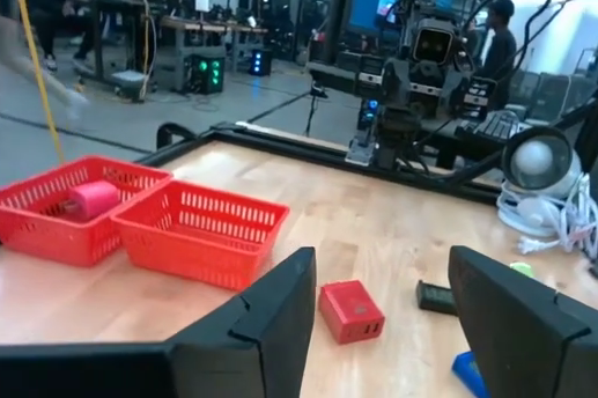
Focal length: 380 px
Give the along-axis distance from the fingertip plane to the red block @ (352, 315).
Around 7.4 inches

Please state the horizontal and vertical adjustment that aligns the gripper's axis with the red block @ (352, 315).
Left: 0.2 inches; down: 6.5 inches

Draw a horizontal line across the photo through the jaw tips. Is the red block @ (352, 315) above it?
No

